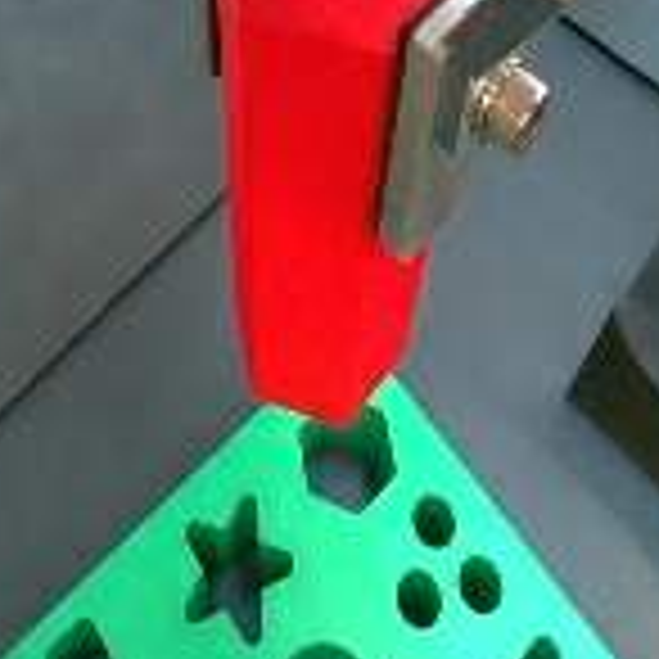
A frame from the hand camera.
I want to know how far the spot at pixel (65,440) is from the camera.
Around 42.4cm.
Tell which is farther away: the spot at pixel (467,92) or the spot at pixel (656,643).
Looks like the spot at pixel (656,643).
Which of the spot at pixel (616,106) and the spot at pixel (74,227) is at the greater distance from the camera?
The spot at pixel (616,106), it's more distant.
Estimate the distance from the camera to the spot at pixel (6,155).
It's 40.7cm away.
